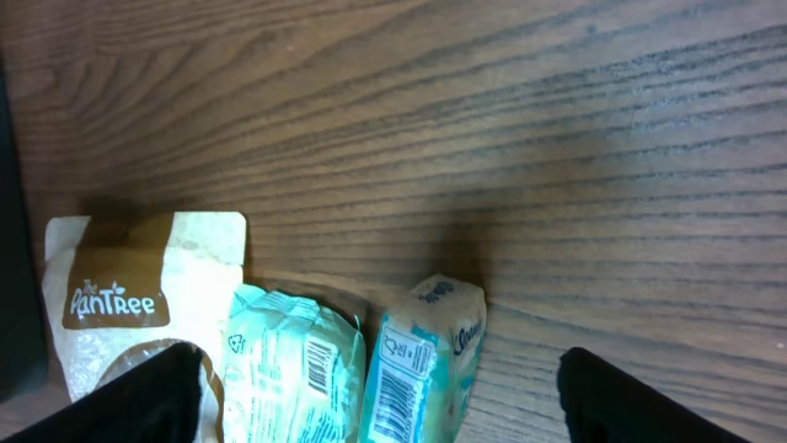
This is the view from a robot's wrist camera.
1. From the tips of the fingers, how far is it to the green wipes packet at [293, 346] (centimetres)?
10 cm
